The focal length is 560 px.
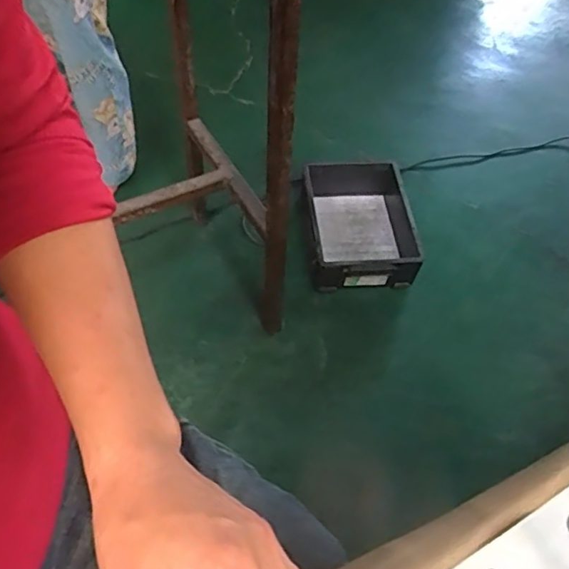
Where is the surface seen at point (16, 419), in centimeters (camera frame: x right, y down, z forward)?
(-14.7, 7.4, 32.0)

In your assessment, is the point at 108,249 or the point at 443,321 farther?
the point at 443,321

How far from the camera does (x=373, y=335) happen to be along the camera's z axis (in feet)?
4.532

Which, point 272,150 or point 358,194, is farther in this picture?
point 358,194

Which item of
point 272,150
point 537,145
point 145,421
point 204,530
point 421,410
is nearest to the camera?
point 204,530

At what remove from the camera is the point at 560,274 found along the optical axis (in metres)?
1.555

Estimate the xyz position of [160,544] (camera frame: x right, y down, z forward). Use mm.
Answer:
(-50, 105, 234)

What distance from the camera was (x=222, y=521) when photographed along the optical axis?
24.3 cm

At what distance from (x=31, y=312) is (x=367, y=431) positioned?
97.7 cm

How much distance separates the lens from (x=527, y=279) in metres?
1.554

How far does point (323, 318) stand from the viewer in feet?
4.542

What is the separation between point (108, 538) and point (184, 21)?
988 mm

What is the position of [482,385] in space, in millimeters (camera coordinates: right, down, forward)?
(461, 234, 1301)

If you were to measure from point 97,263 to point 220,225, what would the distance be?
1210mm

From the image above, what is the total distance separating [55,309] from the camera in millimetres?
282

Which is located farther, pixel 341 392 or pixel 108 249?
pixel 341 392

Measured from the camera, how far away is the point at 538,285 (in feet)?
5.035

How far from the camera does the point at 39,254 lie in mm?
285

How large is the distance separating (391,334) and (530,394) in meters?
0.344

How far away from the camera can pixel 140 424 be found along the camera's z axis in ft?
0.894

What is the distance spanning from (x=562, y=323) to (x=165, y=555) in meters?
1.450

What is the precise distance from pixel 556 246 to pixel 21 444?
166.0 cm

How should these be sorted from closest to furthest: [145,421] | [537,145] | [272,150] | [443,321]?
[145,421] < [272,150] < [443,321] < [537,145]
